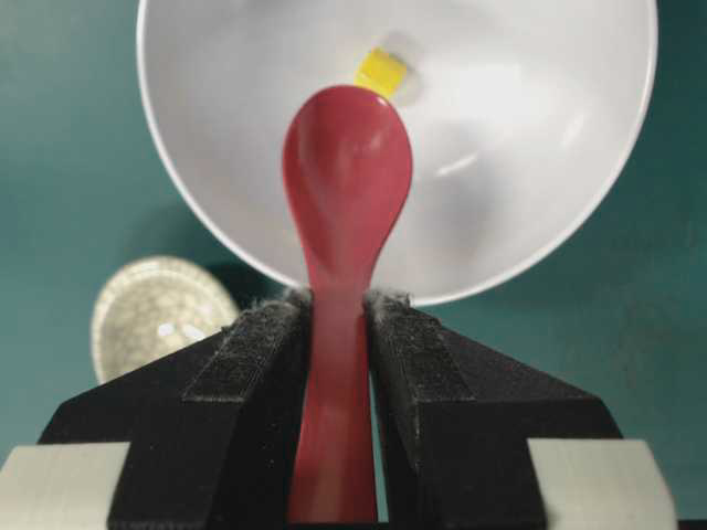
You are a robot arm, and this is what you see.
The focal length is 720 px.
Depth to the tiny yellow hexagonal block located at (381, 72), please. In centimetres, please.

Roughly 25.3 centimetres

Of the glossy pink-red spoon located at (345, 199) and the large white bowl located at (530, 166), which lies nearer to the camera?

The glossy pink-red spoon

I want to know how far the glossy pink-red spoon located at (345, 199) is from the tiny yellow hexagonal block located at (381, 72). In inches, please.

Roughly 3.8 inches

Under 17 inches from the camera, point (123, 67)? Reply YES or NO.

YES

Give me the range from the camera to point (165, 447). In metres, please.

Roughly 0.077 metres

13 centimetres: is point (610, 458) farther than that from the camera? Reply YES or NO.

NO

